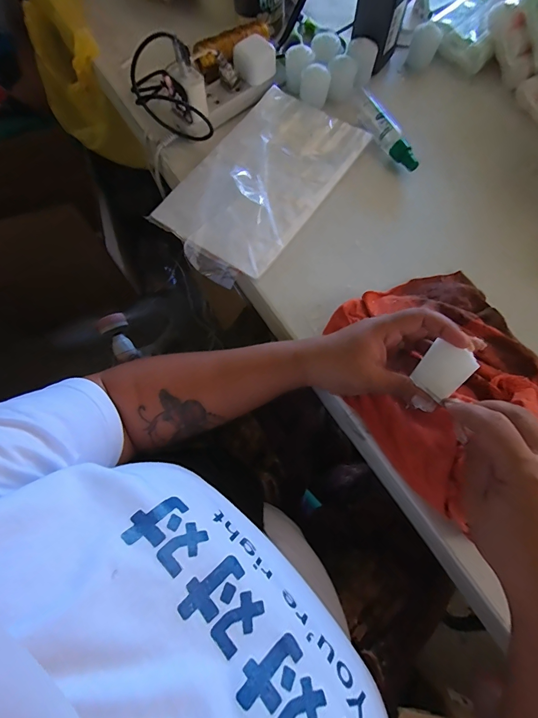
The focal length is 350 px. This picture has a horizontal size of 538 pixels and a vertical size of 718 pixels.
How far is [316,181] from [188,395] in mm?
309

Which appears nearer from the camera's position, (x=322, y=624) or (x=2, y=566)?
(x=2, y=566)

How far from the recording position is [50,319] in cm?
124.6

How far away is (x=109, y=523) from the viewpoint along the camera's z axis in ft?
0.65

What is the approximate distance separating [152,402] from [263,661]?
0.683 ft

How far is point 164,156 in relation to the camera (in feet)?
1.49

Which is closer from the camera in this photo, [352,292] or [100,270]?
[352,292]

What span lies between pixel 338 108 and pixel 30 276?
1.04m

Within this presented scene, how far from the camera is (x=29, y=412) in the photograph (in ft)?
0.83

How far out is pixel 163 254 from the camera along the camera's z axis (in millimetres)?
1281

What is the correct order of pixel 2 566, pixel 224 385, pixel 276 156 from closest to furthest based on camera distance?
1. pixel 2 566
2. pixel 224 385
3. pixel 276 156

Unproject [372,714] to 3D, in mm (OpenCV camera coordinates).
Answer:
(60, 205, 202)

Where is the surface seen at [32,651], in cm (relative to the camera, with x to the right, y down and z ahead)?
(-9.9, 12.2, 14.6)

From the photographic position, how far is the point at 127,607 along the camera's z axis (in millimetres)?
175

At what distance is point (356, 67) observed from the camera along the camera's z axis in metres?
0.46

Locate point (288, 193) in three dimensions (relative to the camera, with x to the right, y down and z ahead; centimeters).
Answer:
(2.4, -20.0, 42.3)

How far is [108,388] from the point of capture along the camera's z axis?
1.061 ft

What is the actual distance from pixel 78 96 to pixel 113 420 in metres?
0.60

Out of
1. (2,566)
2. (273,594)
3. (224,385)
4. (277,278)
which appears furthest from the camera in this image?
(277,278)

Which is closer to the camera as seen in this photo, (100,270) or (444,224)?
(444,224)

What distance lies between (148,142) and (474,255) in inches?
17.54

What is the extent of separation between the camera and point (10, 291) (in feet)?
3.65

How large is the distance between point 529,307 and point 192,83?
1.512ft
